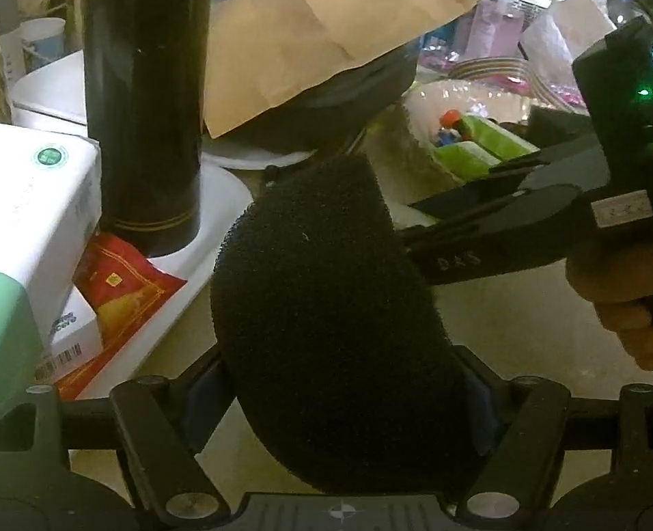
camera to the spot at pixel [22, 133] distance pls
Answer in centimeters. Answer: Somewhere near 18.4 cm.
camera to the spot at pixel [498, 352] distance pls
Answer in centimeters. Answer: Somewhere near 26.9 cm.
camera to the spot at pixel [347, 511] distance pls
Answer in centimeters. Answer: Somewhere near 6.1 cm.
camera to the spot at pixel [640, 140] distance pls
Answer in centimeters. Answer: Somewhere near 15.5 cm.
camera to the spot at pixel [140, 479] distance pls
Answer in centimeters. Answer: Somewhere near 6.7 cm.
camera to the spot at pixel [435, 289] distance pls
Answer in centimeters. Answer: Somewhere near 30.1 cm.
